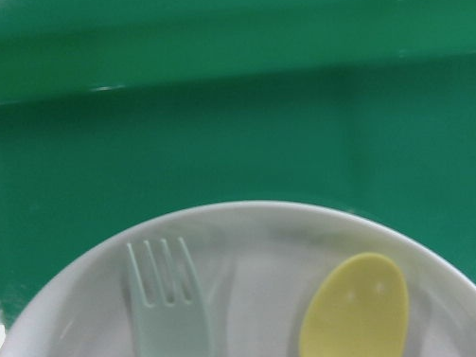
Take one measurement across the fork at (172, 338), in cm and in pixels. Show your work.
Actual span ~ 2.6 cm
Edge pixels: (135, 342), (212, 334)
Span in pixels = sqrt((212 - 135)**2 + (342 - 334)**2) = 77 px
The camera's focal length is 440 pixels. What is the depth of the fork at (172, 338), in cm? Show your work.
Depth = focal length * actual span / span in pixels = 440 * 2.6 / 77 = 14.9 cm
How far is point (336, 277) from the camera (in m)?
0.141
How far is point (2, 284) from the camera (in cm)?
15.1
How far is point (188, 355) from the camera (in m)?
0.147
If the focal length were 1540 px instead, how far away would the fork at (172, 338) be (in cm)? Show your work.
Depth = focal length * actual span / span in pixels = 1540 * 2.6 / 77 = 52.0 cm
